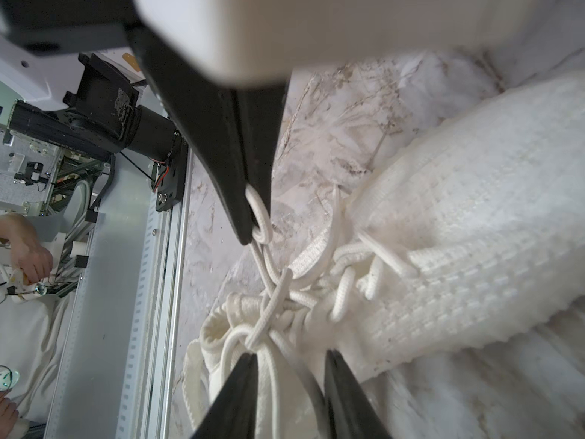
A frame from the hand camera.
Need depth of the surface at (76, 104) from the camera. 28.2 centimeters
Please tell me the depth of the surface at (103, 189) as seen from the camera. 67.8 centimeters
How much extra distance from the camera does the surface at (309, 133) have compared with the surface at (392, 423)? 8.7 centimeters
